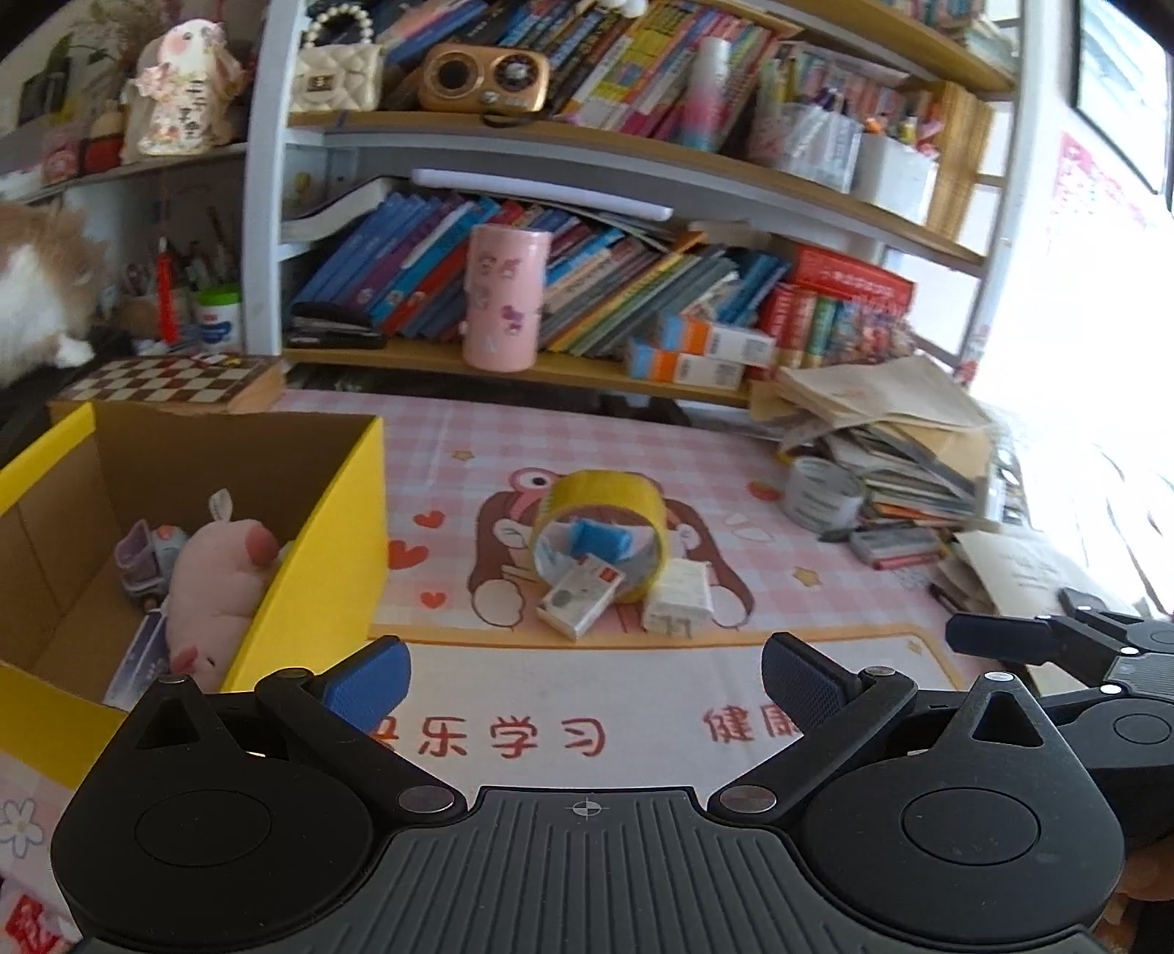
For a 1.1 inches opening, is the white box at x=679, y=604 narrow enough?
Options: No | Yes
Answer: No
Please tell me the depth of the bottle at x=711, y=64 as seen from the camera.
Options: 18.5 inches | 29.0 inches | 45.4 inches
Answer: 18.5 inches
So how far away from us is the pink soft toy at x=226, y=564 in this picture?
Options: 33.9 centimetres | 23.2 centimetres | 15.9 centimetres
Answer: 23.2 centimetres
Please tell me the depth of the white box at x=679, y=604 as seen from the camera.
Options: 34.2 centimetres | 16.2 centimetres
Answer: 34.2 centimetres
